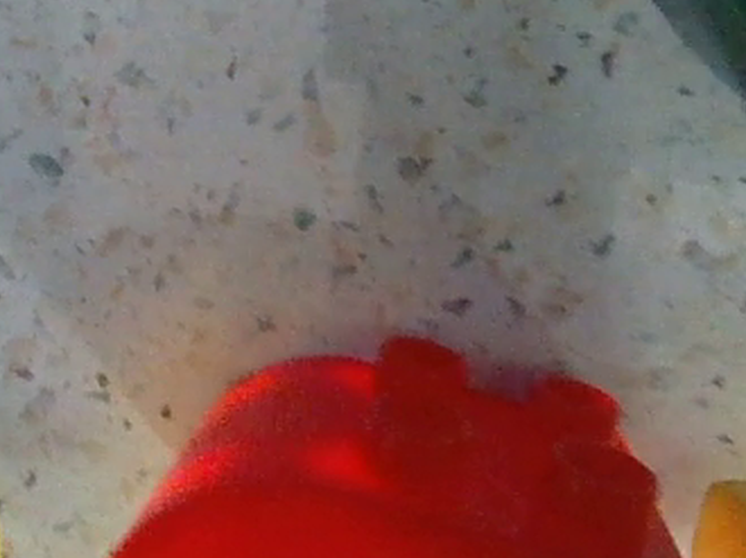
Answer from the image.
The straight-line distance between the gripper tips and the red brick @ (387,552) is 25 millimeters.
